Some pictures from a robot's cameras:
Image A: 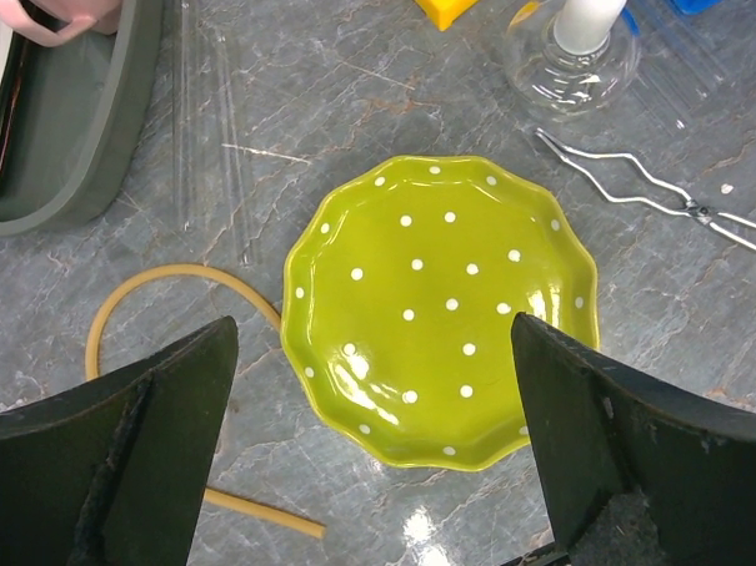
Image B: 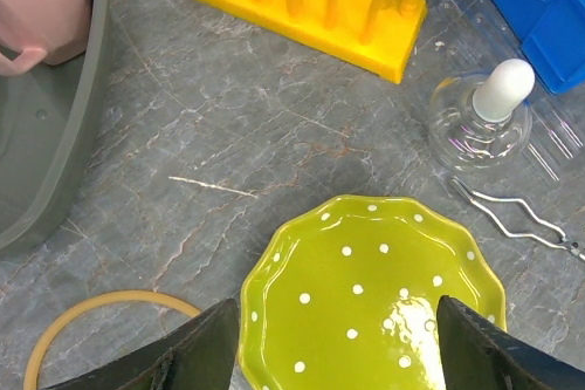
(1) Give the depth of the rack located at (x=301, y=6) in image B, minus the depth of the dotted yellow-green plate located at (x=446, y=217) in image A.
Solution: 5.6 cm.
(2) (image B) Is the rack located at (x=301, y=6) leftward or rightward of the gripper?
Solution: Left.
